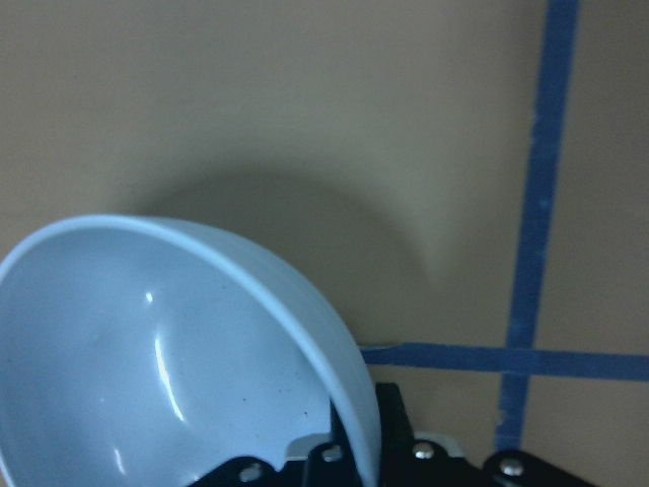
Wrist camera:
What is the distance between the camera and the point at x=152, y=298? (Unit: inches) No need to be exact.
7 inches
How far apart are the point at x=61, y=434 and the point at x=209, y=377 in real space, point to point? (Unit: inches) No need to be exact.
2 inches
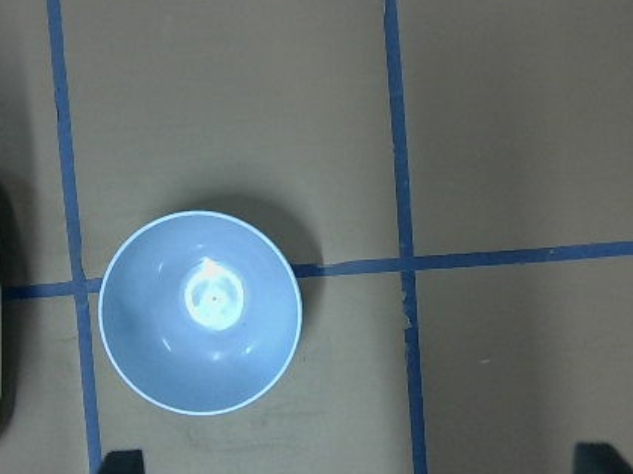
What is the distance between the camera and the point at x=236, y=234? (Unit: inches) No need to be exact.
19 inches
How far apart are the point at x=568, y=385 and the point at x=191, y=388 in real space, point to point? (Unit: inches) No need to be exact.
11 inches
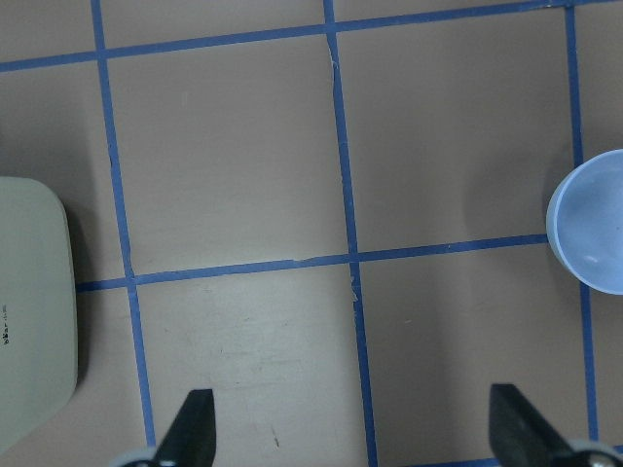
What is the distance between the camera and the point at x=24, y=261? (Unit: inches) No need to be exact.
15 inches
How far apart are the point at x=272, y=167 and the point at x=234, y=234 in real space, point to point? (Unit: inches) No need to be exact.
3 inches
